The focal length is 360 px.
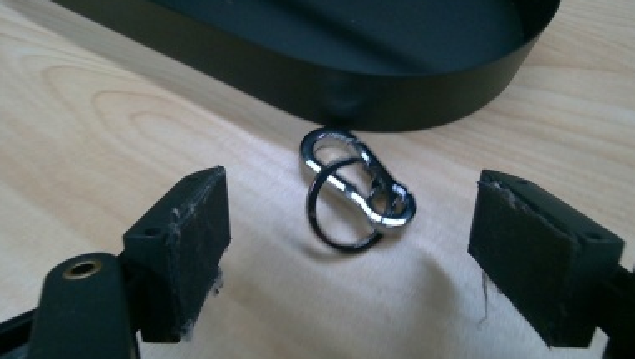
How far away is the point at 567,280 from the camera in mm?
64

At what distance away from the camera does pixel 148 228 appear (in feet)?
0.217

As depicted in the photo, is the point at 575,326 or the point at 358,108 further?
the point at 358,108

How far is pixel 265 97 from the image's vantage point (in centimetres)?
14.4

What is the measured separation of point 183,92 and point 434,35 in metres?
0.116

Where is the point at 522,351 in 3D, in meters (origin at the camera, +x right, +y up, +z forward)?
(0.058, -0.049, 0.101)

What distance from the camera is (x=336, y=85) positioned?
0.122 metres

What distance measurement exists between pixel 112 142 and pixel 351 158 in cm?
9.0

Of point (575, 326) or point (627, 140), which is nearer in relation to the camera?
point (575, 326)

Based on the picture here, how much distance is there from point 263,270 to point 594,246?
0.084 m

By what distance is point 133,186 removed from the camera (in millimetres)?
127

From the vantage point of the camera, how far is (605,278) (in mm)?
63

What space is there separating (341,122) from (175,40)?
76 mm

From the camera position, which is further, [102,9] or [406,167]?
[102,9]

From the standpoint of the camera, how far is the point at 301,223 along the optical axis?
0.120 metres

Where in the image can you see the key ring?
(354, 191)

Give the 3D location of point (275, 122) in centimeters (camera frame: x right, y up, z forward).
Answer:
(-1.7, 2.3, 14.3)

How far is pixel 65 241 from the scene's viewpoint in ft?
0.380

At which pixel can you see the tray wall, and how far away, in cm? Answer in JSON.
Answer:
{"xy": [301, 70], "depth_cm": 12.2}
